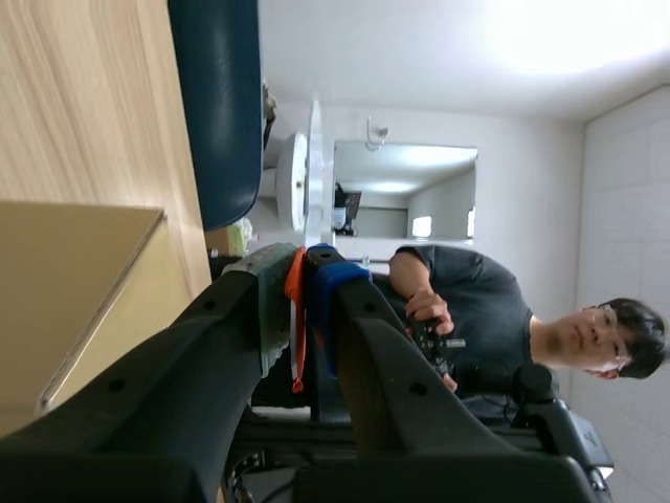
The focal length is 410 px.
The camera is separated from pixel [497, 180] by 2.64 m.
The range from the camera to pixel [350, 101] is 2.53 m.
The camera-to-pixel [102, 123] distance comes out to 0.30 m.
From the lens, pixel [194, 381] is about 0.07 m away.
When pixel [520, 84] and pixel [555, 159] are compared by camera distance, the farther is pixel [555, 159].
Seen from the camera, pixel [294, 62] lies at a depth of 2.10 m.
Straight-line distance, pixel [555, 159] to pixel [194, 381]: 2.98 m.
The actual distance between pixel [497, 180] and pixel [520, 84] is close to 0.65 m.
